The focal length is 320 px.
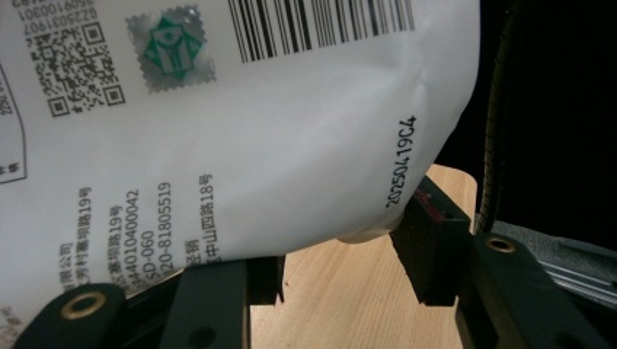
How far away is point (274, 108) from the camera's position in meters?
0.065

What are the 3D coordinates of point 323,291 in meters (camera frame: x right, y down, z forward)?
(0.010, 0.082, 0.220)

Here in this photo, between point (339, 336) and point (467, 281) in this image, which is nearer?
point (467, 281)

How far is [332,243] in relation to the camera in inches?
10.19

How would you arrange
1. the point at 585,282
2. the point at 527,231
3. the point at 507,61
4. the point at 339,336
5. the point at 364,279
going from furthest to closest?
1. the point at 527,231
2. the point at 585,282
3. the point at 364,279
4. the point at 339,336
5. the point at 507,61

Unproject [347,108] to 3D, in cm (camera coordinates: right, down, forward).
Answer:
(0.8, -1.3, 6.3)

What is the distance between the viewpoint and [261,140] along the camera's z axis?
0.065 metres

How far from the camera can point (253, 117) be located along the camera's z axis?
0.066m

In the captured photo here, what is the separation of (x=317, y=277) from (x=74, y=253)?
184 millimetres

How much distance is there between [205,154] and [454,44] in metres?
0.056

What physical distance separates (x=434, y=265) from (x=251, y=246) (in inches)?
1.68

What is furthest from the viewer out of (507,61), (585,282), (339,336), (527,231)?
(527,231)

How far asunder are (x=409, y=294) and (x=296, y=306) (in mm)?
80

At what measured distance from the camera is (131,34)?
0.074 m

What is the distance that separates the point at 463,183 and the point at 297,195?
0.318m

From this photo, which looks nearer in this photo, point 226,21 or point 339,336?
point 226,21

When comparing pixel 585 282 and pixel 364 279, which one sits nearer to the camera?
pixel 364 279

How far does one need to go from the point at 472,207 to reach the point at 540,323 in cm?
28.1

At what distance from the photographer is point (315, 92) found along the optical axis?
0.064 meters

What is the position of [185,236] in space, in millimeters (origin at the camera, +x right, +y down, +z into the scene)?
(-25, 13, 65)

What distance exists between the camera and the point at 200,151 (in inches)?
2.63

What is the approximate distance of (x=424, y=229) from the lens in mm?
76

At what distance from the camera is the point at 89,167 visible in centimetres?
6.8
